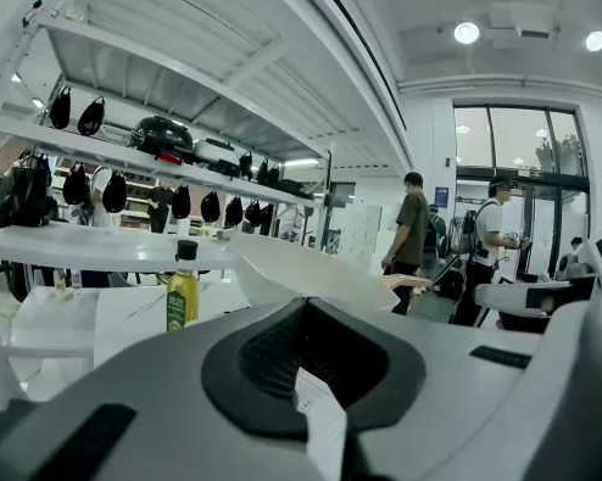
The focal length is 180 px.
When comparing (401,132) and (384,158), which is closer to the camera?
(401,132)

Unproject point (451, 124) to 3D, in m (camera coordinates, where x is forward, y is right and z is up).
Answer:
(3.123, 3.643, 2.625)

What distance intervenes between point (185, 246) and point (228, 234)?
1278mm

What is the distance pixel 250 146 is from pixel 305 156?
1.630 ft

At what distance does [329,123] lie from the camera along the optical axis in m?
2.581

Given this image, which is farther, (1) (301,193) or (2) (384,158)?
(2) (384,158)

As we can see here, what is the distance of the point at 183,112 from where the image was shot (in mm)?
915

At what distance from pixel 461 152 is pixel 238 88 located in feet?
16.122

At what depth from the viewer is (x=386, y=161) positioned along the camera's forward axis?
145.02 inches

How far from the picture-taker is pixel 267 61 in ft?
3.933

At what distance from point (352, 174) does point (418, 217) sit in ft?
11.939

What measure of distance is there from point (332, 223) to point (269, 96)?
11.615 ft

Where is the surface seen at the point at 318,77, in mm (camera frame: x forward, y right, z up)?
(1554, 201, 1787)

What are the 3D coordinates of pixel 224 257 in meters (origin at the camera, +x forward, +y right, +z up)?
(1.034, -0.440, -0.106)

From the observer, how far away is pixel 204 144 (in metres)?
0.813

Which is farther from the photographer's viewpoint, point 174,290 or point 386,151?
point 386,151

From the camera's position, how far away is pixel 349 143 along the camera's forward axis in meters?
2.848

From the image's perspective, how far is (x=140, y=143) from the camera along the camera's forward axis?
0.523 m

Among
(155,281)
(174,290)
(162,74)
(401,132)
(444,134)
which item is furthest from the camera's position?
(444,134)

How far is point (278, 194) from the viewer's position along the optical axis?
3.584 feet

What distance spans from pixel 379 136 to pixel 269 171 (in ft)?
5.757

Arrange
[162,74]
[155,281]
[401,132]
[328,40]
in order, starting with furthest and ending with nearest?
[401,132] → [155,281] → [328,40] → [162,74]

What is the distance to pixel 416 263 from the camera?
1.308m
